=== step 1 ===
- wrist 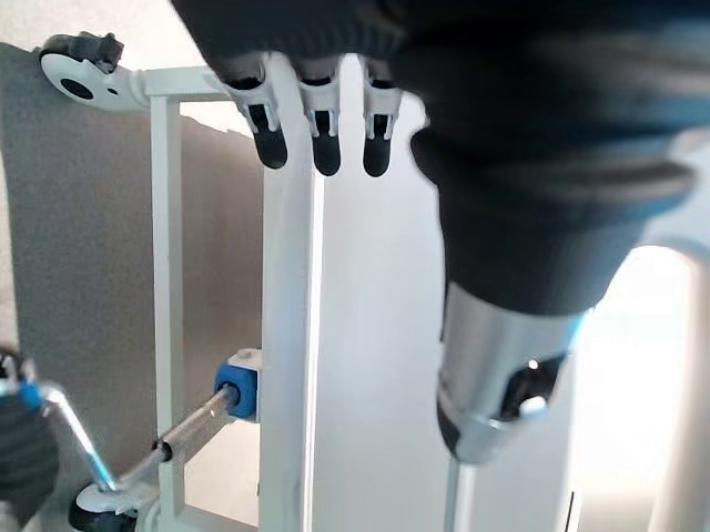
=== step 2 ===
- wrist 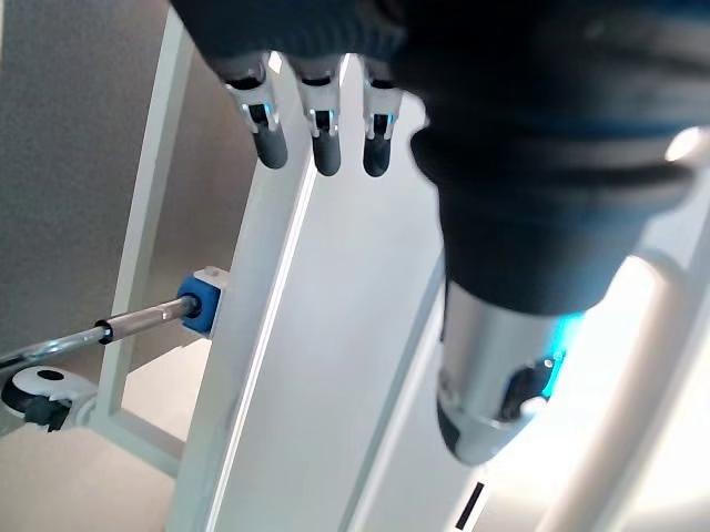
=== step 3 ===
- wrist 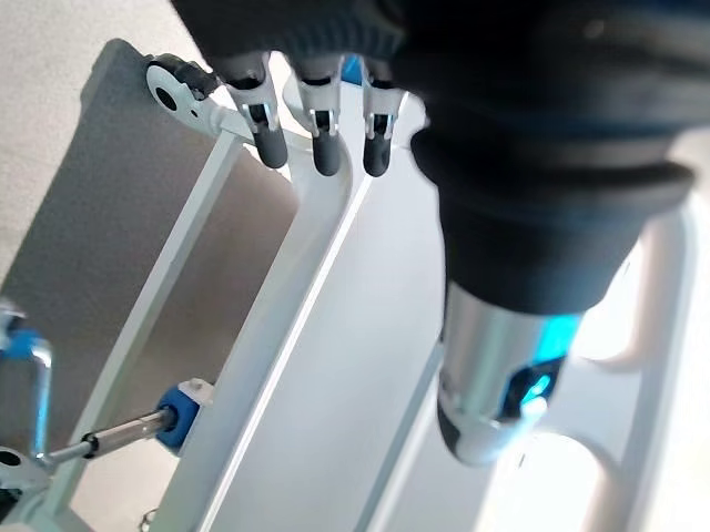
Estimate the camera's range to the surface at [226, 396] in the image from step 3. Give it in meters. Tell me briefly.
About 0.319 m.
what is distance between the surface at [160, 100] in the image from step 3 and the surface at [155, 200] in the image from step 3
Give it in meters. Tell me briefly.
Around 0.164 m, point to point.
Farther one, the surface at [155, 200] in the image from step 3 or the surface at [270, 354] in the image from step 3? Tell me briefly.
The surface at [155, 200] in the image from step 3.
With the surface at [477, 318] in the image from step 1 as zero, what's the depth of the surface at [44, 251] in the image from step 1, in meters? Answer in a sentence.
The surface at [44, 251] in the image from step 1 is farther by 0.393 m.
